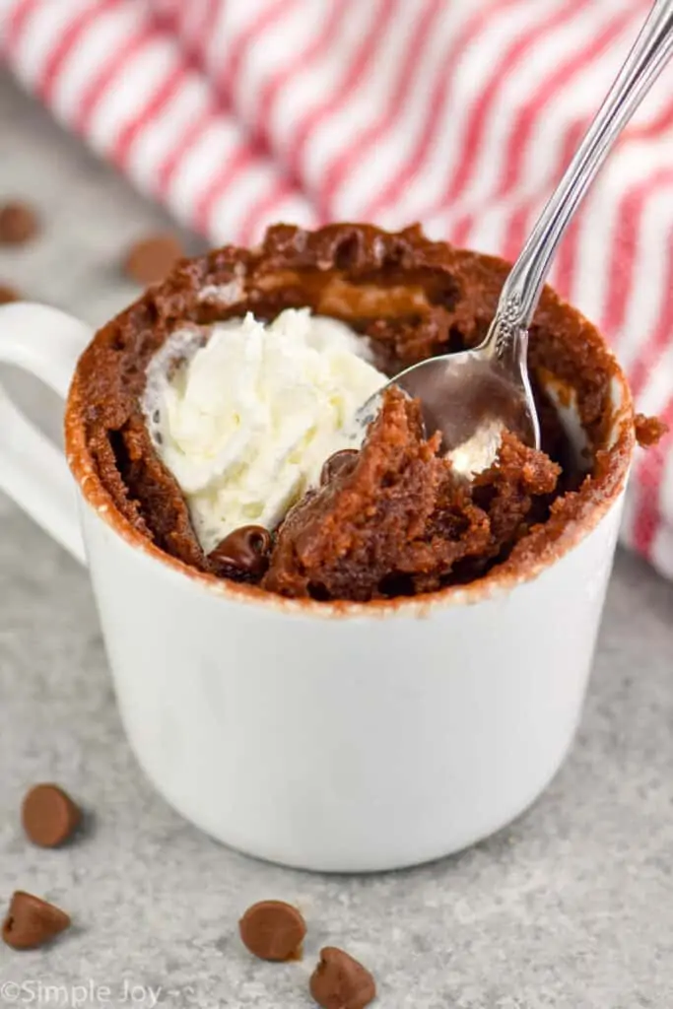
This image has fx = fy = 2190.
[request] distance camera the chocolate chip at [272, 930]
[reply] The depth is 31.8 centimetres.
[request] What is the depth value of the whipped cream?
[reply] 32.1 centimetres, roughly.
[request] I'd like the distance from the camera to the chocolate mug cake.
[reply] Estimated at 30.0 centimetres.
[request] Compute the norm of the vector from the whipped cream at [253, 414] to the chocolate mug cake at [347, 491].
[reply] Straight line: 2.8 centimetres.
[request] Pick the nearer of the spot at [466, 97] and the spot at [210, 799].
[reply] The closer one is the spot at [210, 799].
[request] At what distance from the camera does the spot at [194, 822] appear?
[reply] Maybe 33.5 centimetres.
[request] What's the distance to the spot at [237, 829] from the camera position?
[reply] It's roughly 32.7 centimetres from the lens.
